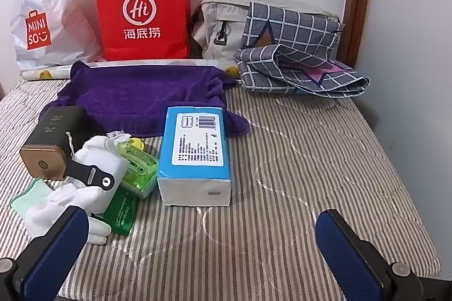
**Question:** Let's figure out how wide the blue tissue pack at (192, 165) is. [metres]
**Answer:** about 0.087 metres

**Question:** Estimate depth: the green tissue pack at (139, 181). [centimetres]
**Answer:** about 33.9 centimetres

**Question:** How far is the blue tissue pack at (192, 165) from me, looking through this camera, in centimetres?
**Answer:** about 32.8 centimetres

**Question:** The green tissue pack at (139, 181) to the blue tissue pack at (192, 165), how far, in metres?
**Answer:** about 0.074 metres

